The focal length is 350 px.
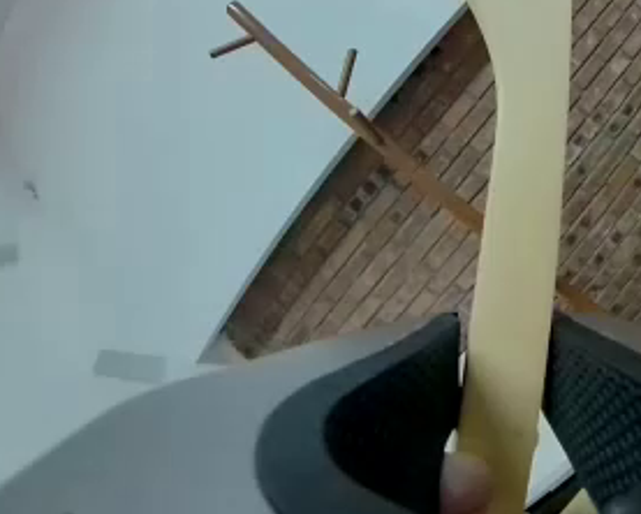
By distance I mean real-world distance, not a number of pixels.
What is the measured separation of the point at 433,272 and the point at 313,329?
18.34 inches

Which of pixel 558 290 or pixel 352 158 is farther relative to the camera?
pixel 352 158

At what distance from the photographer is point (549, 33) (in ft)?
0.231

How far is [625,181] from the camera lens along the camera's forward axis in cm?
75.0

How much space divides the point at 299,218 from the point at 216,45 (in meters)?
0.570

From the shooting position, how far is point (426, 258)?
3.469ft

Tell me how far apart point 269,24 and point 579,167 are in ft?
3.260

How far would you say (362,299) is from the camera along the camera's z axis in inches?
46.58

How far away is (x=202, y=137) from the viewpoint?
105.0 centimetres

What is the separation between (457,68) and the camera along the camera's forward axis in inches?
33.23

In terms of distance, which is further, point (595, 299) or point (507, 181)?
point (595, 299)

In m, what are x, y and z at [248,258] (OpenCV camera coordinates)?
(-0.206, 0.006, 1.114)

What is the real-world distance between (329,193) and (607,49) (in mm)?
975

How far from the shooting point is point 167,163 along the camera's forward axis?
1.119 m

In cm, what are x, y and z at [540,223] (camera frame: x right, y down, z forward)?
(5.6, -0.6, 8.0)

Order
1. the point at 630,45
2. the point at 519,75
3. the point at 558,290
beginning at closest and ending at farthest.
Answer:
the point at 519,75, the point at 558,290, the point at 630,45

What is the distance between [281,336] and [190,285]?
0.343 m

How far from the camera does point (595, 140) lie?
2.455 feet

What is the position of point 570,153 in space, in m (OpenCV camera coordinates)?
(0.695, -0.271, 0.792)

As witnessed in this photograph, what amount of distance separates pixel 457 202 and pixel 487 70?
0.546 meters

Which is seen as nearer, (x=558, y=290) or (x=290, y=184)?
(x=558, y=290)

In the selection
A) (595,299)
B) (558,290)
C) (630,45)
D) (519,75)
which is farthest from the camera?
(595,299)

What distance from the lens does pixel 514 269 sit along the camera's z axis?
3.27 inches
